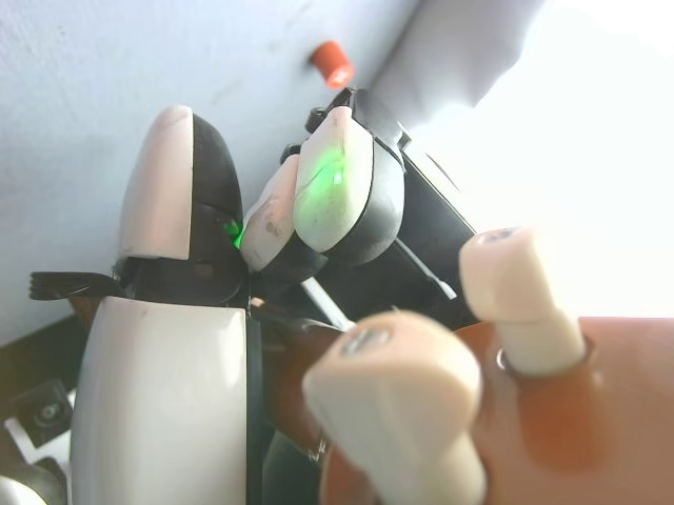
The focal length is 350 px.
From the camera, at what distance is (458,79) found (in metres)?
0.371

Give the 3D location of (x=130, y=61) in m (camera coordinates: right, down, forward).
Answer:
(-0.158, -0.142, 0.234)

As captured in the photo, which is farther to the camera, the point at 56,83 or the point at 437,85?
the point at 437,85

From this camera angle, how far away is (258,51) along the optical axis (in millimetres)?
295

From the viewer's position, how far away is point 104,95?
246 millimetres

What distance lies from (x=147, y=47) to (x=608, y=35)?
1.153ft

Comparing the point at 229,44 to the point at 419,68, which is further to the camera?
the point at 419,68

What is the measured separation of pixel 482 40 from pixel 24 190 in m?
0.428

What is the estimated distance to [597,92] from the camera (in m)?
0.308

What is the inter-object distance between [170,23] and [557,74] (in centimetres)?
32.1

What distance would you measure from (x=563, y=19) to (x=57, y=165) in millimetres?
435

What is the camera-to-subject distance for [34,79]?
20.6cm

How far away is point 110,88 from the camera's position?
243 mm

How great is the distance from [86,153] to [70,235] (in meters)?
0.141

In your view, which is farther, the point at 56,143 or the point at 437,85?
the point at 437,85

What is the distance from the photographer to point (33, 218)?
316 millimetres

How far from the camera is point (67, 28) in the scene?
7.55 inches

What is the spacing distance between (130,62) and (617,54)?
1.233 feet

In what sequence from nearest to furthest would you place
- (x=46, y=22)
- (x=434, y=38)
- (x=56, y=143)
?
(x=46, y=22) < (x=56, y=143) < (x=434, y=38)

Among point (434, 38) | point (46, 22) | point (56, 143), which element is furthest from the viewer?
point (434, 38)

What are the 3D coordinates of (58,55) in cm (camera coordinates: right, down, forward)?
(-18.1, -12.9, 20.2)

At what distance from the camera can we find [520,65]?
0.324 metres

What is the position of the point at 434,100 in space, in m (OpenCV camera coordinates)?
(0.087, -0.198, 0.408)
